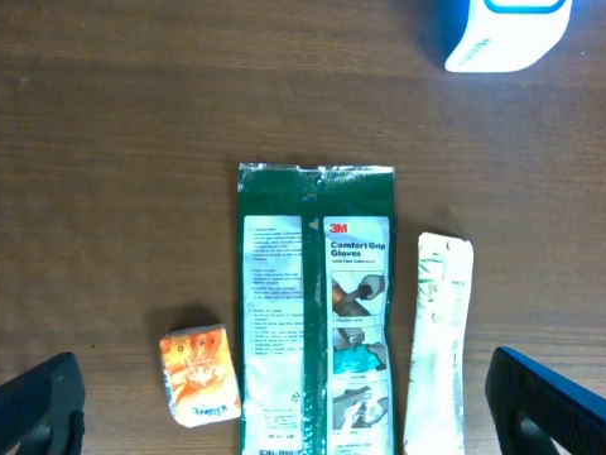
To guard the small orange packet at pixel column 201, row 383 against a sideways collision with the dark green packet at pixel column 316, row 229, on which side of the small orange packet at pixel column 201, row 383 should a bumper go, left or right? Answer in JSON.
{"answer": "right"}
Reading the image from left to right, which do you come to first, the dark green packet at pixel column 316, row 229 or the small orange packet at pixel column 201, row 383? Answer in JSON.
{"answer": "the small orange packet"}
